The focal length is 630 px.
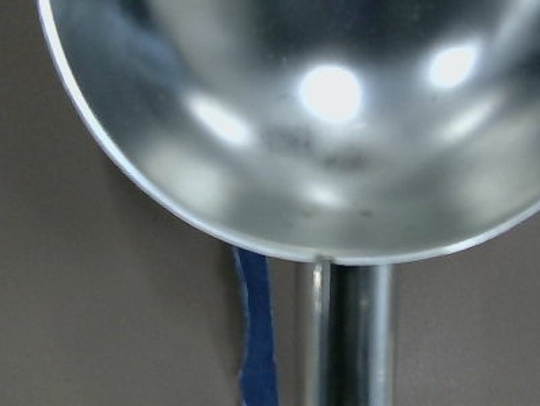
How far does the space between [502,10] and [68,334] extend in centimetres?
12.9

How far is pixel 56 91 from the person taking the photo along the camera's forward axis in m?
0.142

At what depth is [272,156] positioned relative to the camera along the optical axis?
0.124 metres

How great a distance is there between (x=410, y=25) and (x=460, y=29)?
1.0 cm

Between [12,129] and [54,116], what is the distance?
11mm

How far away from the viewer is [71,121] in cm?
14.5

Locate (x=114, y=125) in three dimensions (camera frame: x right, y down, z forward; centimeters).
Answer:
(-2.8, -1.4, 11.1)

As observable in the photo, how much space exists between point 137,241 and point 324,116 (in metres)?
0.058

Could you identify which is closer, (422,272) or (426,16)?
(426,16)

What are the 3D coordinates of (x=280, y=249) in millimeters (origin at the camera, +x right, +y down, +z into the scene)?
(2, 8, 109)

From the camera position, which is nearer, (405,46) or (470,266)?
(405,46)

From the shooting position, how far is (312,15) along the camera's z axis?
129 mm

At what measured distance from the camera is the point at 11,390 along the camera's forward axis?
6.74 inches

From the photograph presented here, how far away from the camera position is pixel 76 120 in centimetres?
14.5

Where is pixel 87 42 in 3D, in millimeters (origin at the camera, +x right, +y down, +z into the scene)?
(-33, -29, 111)

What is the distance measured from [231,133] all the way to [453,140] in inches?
1.74

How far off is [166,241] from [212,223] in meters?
0.048

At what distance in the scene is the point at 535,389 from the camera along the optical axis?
0.170 m

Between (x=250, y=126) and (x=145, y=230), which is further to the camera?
(x=145, y=230)

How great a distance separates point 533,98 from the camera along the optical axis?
0.394 ft

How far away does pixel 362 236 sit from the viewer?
112 millimetres
